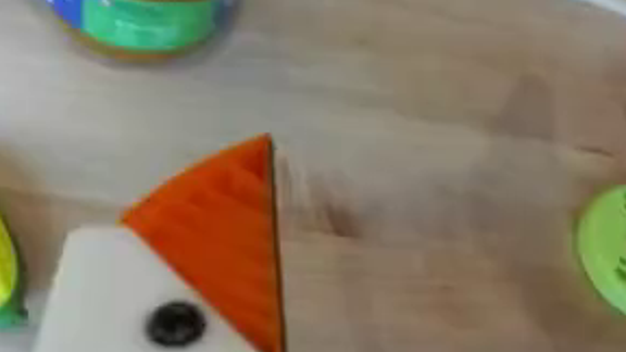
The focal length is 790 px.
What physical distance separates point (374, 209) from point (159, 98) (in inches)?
5.84

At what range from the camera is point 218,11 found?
45.8cm

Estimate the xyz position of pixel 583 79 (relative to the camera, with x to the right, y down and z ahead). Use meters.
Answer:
(0.200, -0.072, 0.590)

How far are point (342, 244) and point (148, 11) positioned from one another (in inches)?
6.86

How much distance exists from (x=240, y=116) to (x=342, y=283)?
12.1cm

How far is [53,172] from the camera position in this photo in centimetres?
43.9

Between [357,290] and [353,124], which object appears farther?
[353,124]

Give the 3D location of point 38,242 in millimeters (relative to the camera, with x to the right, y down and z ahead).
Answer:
(-147, 35, 419)

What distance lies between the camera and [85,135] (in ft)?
1.494

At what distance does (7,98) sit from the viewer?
1.483 ft

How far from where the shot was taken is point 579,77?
1.936 ft

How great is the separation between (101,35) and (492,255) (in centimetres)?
27.1

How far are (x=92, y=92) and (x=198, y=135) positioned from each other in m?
0.069

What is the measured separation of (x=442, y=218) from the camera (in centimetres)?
49.9

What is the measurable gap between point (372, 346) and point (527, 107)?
0.714 ft

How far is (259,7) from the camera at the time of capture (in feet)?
1.757

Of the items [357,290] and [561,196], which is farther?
[561,196]

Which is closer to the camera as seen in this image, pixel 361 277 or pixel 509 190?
pixel 361 277

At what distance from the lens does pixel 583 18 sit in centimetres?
62.3

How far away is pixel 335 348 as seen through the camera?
1.445 ft

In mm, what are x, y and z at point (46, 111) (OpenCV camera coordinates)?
(-155, -37, 455)
